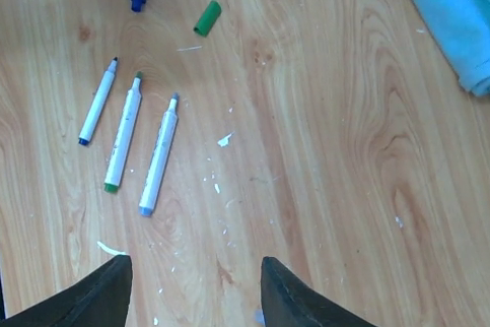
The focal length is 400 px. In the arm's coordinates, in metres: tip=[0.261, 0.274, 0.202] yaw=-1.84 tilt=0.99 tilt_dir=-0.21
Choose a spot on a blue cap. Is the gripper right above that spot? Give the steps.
Blue cap: pixel (139, 1)
Where the gripper would land: (225, 264)
Offset right in the image ≈ -0.079 m
Offset up in the image ≈ 0.240 m
Image right, in the arm's axes = (cos(yaw), sin(yaw)) = (cos(-1.84), sin(-1.84)) = (-0.266, -0.964)
Image up, in the arm's axes = (-sin(yaw), cos(yaw)) = (0.964, -0.266)
Move = offset right × image right + offset up × image up = -0.079 × (-0.266, -0.964) + 0.240 × (0.964, -0.266) = (0.252, 0.012) m
Goal = tip + move = (0.261, 0.274) + (0.252, 0.012) = (0.513, 0.286) m
Length of the move = √(0.252² + 0.012²) = 0.252 m
Lined up (within 0.02 m)? 0.252 ≥ 0.02, so no
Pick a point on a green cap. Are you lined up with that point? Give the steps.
Green cap: pixel (202, 28)
Where the gripper would land: (225, 264)
Offset right in the image ≈ -0.020 m
Offset up in the image ≈ 0.210 m
Image right, in the arm's axes = (cos(yaw), sin(yaw)) = (cos(-1.84), sin(-1.84)) = (-0.266, -0.964)
Image up, in the arm's axes = (-sin(yaw), cos(yaw)) = (0.964, -0.266)
Move = offset right × image right + offset up × image up = -0.020 × (-0.266, -0.964) + 0.210 × (0.964, -0.266) = (0.208, -0.037) m
Goal = tip + move = (0.261, 0.274) + (0.208, -0.037) = (0.469, 0.237) m
Length of the move = √(0.208² + (-0.037)²) = 0.211 m
Lined up (within 0.02 m)? 0.211 ≥ 0.02, so no
